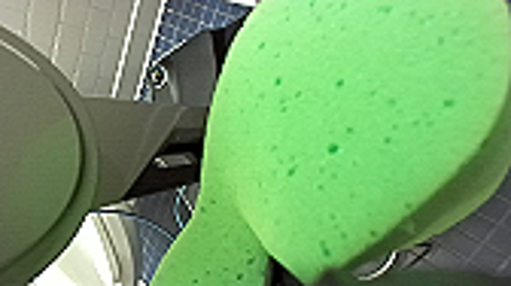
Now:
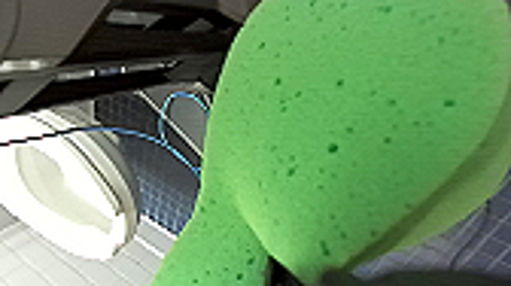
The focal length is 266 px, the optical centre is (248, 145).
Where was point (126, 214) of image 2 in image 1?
[122, 283]
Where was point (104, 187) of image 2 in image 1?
[110, 252]
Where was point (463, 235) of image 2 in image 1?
out of view
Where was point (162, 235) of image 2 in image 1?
out of view
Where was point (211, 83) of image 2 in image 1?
hidden
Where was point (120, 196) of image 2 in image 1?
[122, 264]
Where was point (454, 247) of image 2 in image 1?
out of view
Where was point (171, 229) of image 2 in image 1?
out of view
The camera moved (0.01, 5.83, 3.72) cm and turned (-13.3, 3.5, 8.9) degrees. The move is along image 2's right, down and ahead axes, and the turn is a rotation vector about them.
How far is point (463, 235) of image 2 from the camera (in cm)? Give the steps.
Same point in image 1: out of view, so can't triangulate
Estimated depth ≈ 69.2 cm
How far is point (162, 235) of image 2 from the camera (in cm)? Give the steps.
Same point in image 1: out of view, so can't triangulate
Estimated depth ≈ 118.0 cm
